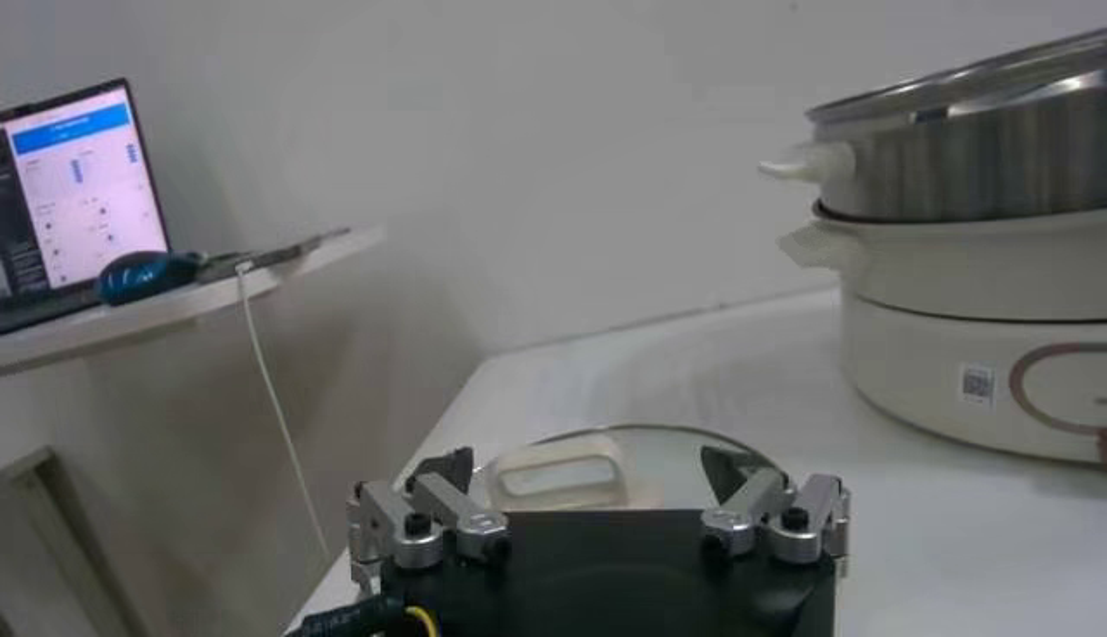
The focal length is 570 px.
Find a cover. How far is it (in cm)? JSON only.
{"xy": [588, 454], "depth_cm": 34.2}
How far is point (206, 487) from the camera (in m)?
0.974
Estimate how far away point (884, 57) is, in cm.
61.8
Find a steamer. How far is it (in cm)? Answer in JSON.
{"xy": [969, 310], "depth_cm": 31.5}
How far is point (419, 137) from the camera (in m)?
0.716
